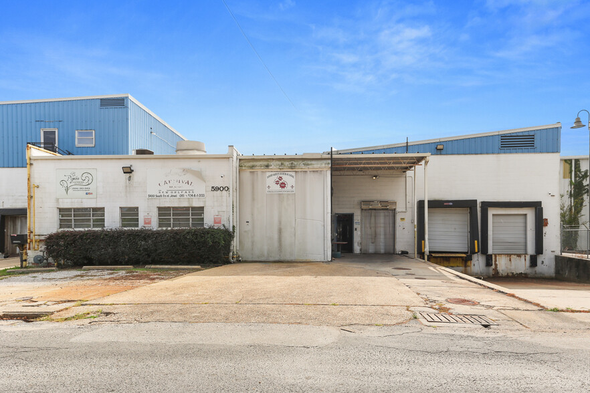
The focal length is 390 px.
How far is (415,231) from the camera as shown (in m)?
19.0

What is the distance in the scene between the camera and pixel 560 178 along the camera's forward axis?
25500mm

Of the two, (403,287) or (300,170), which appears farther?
(300,170)

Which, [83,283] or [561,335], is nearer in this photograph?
[561,335]

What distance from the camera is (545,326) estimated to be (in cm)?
648

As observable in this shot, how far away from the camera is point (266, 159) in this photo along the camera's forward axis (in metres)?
17.0

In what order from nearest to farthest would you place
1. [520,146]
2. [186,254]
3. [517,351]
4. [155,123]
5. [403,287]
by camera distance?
[517,351] < [403,287] < [186,254] < [520,146] < [155,123]

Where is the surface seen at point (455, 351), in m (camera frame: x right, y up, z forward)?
(2.08, -2.02, 5.11)

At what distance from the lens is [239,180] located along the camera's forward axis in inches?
678

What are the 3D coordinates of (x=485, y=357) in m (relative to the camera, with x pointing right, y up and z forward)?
(2.37, -2.00, 4.91)

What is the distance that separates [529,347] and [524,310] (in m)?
2.65

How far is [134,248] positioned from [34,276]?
11.0ft

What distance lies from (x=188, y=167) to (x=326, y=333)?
1218cm

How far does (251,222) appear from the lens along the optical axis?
1717cm

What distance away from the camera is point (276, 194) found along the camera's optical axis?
56.1 ft

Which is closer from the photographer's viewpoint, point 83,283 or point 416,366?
point 416,366

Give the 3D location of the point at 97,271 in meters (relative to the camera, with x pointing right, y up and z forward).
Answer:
(-7.20, -2.74, 14.36)

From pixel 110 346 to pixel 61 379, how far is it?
3.79ft

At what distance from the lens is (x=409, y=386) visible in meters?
4.01

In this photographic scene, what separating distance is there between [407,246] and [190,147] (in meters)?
12.2

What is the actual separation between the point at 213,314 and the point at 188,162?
34.4ft

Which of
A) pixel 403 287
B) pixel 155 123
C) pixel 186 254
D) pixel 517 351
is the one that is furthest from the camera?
pixel 155 123

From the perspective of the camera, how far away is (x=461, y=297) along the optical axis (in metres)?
8.95
